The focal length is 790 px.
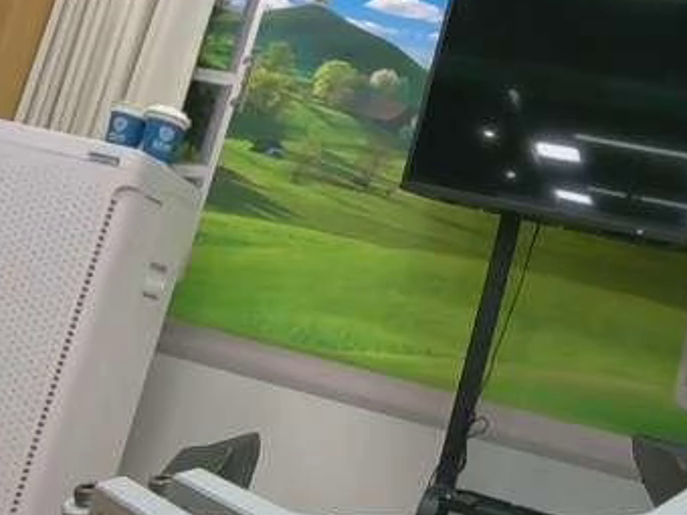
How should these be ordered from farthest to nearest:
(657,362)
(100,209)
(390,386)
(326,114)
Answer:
1. (326,114)
2. (390,386)
3. (657,362)
4. (100,209)

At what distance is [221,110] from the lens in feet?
6.71

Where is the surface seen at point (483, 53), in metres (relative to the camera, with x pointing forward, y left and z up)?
(1.629, -0.292, 0.423)

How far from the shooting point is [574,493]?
5.387 ft

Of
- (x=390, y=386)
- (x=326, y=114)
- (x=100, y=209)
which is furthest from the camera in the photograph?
(x=326, y=114)

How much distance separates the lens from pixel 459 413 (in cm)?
161.4

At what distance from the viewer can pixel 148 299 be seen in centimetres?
165.5

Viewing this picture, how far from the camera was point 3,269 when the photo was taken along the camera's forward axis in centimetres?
153.1

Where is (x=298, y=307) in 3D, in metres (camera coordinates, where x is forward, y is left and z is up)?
(1.886, 0.105, -0.120)

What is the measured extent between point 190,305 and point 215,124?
1.527ft

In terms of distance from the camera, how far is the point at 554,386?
169.6 centimetres

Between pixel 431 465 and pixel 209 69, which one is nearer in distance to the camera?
pixel 431 465

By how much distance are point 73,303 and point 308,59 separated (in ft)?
2.90

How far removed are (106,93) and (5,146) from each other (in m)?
0.43

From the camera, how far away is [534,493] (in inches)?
65.53

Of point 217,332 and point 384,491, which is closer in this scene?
point 384,491

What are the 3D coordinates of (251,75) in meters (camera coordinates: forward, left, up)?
(2.043, 0.231, 0.462)

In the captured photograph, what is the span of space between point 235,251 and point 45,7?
777mm

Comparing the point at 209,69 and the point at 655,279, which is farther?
the point at 209,69

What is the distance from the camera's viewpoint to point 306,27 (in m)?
2.03

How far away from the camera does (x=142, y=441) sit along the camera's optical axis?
6.301 feet

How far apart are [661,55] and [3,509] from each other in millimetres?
1495

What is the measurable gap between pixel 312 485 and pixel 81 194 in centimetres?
80.7
